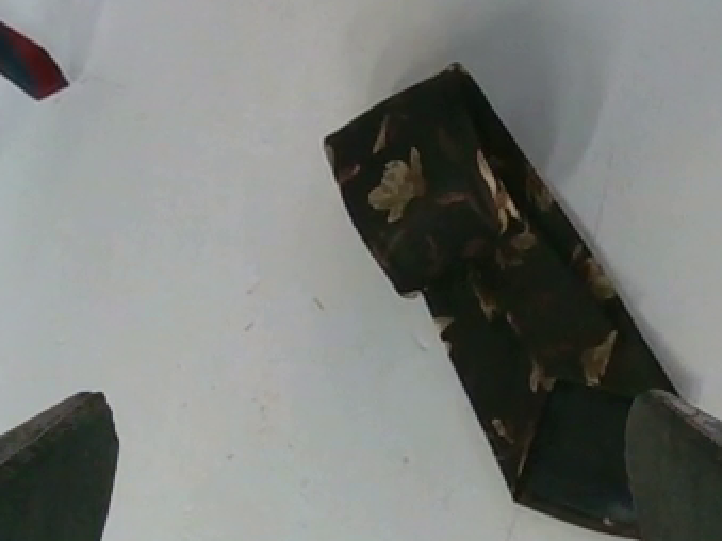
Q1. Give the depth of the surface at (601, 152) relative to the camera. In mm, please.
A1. It's roughly 405 mm from the lens.

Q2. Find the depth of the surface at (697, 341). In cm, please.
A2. That's 37.6 cm.

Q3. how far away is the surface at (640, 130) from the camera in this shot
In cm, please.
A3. It's roughly 40.1 cm from the lens.

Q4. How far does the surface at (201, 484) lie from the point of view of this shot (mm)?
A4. 440 mm.

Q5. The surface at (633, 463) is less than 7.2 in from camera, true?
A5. yes

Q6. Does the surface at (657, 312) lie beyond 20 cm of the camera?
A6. yes

